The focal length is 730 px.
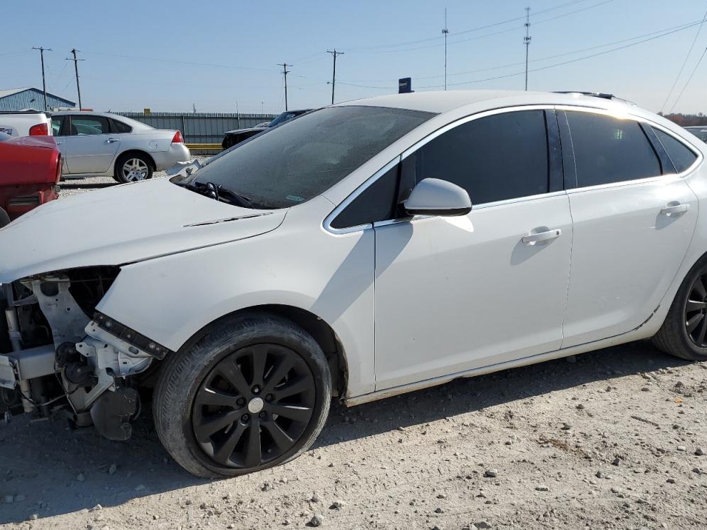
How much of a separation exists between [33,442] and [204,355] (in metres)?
1.28

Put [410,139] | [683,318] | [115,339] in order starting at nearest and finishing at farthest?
[115,339] < [410,139] < [683,318]

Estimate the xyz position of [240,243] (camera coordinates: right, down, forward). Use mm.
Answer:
(-493, -94, 3191)

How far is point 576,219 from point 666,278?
864 mm

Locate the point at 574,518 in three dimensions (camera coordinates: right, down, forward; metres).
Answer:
(0.94, 1.09, 3.07)

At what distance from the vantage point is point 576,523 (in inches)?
119

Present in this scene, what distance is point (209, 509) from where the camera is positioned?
10.3ft

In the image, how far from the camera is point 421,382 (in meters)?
3.73

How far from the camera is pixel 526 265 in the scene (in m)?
3.80

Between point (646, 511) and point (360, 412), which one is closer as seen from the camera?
point (646, 511)

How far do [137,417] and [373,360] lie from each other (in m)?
1.20

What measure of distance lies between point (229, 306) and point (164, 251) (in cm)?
36

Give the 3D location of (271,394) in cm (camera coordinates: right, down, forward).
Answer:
(-37, 59, 331)

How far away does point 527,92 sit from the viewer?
424 centimetres

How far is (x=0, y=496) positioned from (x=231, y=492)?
3.36 ft

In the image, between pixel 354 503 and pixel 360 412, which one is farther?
pixel 360 412

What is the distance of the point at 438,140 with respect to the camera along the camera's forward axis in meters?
3.70

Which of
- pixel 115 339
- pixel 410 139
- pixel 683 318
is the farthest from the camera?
pixel 683 318

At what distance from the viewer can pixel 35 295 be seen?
3.20 metres

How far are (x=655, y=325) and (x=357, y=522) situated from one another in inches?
97.0

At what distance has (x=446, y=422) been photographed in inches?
158

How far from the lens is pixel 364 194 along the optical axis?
11.4 ft

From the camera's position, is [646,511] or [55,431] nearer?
[646,511]
